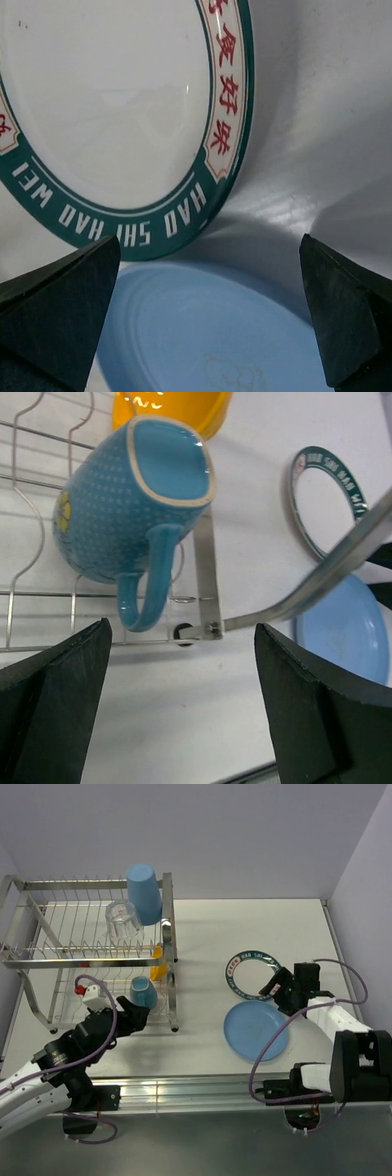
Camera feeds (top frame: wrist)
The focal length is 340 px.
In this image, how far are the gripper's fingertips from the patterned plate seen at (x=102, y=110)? roughly 9.4 centimeters
